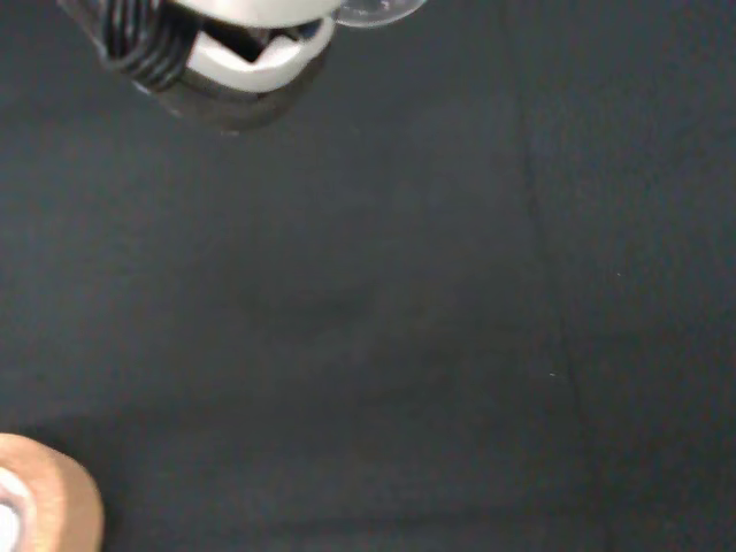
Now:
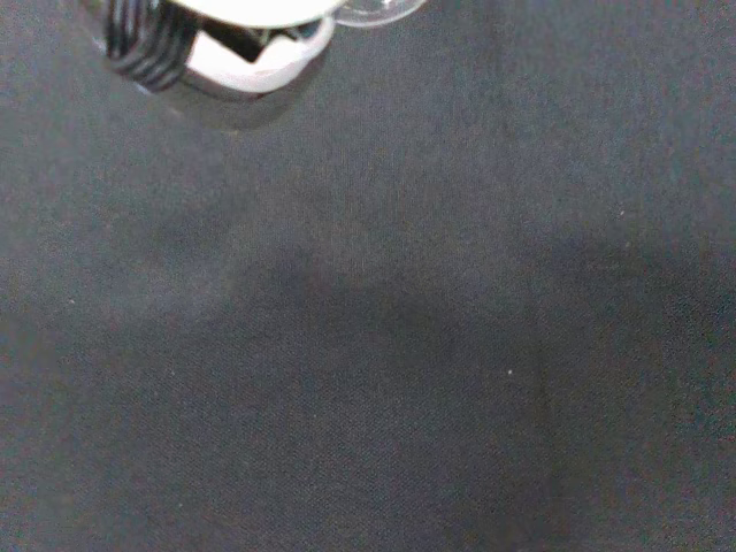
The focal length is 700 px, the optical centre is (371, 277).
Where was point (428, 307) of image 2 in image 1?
[502, 337]
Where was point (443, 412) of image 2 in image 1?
[516, 399]
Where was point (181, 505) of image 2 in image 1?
[362, 460]
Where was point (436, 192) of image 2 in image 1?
[502, 267]
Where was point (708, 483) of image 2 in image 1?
[686, 433]
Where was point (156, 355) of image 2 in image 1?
[339, 376]
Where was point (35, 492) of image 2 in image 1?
[276, 458]
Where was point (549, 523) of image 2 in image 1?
[586, 461]
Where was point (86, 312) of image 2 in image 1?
[294, 353]
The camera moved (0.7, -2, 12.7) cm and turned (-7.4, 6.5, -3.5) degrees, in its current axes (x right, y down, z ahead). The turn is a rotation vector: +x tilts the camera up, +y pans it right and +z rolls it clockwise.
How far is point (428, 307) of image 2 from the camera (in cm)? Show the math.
In image 1: (502, 337)
Lens distortion: small
With the camera's turn undone = (502, 337) rotated by (7.4, -6.5, 3.5) degrees = (420, 252)
Parallax in y = 252 − 307 = -55 px
Pixels from centre = 252 − 277 = -25 px
Depth = (focal length × move down − pixels from centre × move ahead) / parallax = (700 × (-2) − (-25) × 12.7) / (-55) = (-1400 − (-317.5)) / (-55) = -1082.5 / (-55) = 19.7 cm
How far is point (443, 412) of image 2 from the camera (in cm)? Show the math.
In image 1: (516, 399)
Lens distortion: small
With the camera's turn undone = (516, 399) rotated by (7.4, -6.5, 3.5) degrees = (428, 312)
Parallax in y = 312 − 412 = -100 px
Pixels from centre = 312 − 277 = 35 px
Depth = (focal length × move down − pixels from centre × move ahead) / parallax = (700 × (-2) − 35 × 12.7) / (-100) = (-1400 − 444.5) / (-100) = -1844.5 / (-100) = 18.4 cm
